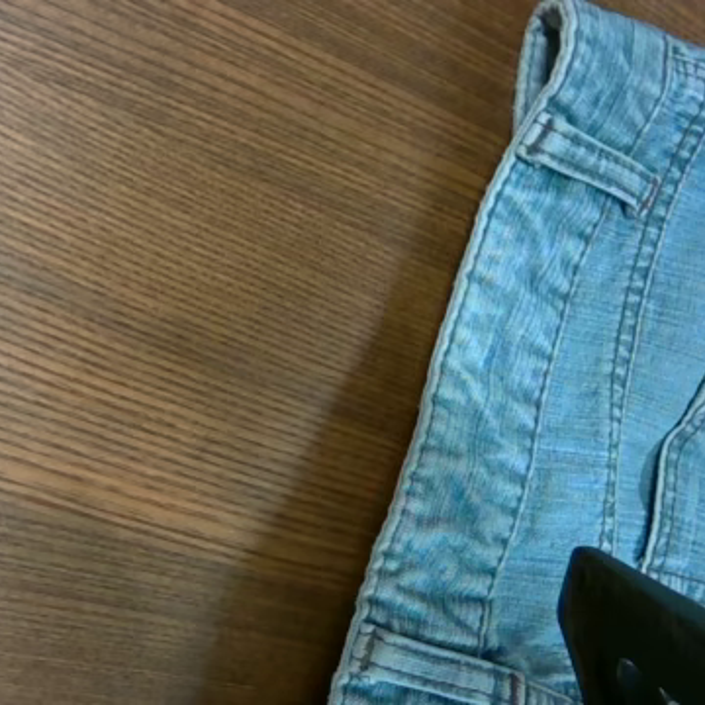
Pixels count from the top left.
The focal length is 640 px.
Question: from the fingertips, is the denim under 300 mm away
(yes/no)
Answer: Yes

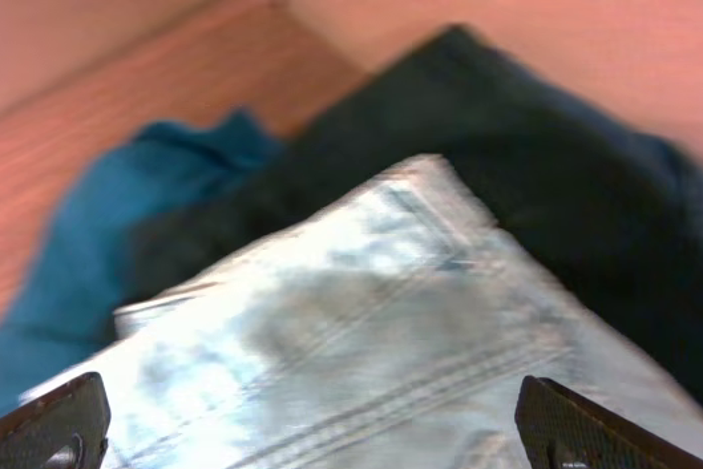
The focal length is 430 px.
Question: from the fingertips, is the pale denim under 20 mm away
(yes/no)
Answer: No

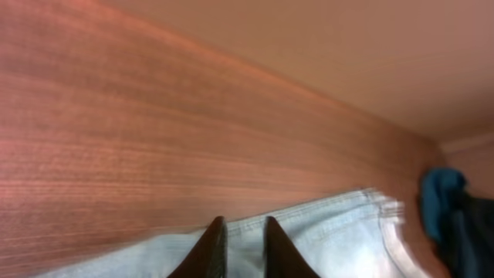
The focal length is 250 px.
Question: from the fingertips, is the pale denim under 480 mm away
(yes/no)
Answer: Yes

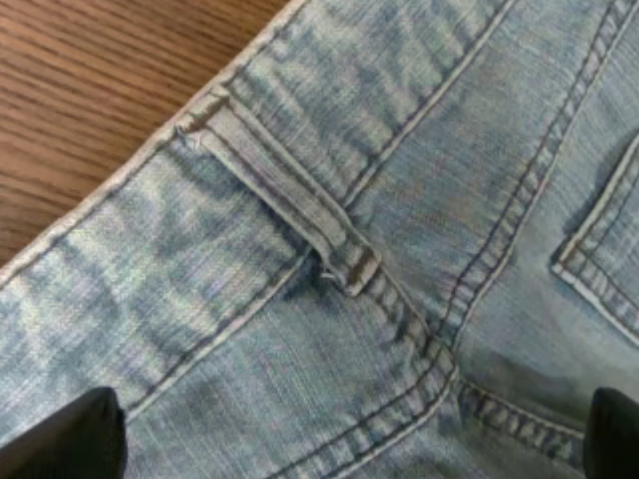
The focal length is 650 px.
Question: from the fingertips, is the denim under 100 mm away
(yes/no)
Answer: No

